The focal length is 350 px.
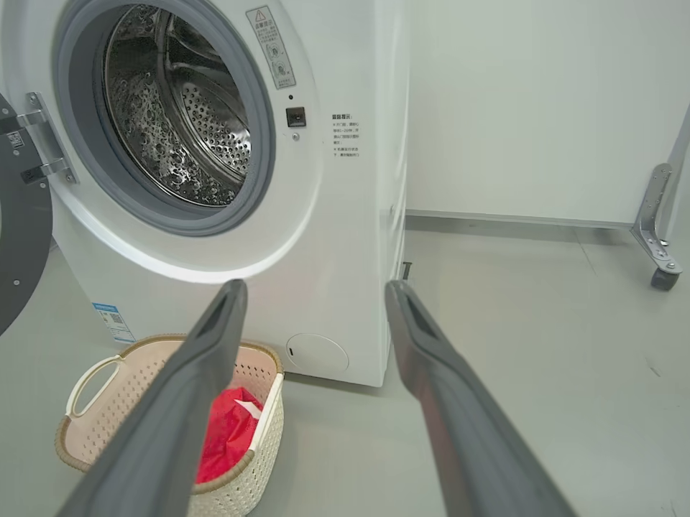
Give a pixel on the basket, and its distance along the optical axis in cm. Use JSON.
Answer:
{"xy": [245, 480], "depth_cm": 38.9}

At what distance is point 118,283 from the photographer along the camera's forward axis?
574 mm

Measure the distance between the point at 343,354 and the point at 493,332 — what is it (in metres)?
0.340

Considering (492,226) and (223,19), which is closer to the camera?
(223,19)

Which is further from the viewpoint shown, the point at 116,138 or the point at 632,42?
the point at 632,42

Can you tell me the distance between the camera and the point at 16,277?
0.417m

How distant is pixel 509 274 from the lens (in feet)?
2.934

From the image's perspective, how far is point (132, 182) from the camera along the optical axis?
1.687 ft

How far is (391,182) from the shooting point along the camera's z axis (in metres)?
0.505

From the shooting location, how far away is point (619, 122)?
0.817m

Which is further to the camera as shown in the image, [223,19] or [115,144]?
[115,144]

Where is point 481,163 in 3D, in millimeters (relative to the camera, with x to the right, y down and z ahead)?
(326, -231, 922)

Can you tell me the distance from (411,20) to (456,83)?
0.537 ft

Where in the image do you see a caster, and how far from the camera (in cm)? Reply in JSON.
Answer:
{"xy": [662, 252], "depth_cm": 84.5}

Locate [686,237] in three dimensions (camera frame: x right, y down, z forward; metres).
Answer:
(0.894, -0.054, 1.005)

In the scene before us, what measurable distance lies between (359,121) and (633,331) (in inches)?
27.46

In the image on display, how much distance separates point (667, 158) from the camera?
2.735 ft

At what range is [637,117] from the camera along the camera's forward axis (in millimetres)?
806

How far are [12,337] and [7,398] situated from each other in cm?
21.3
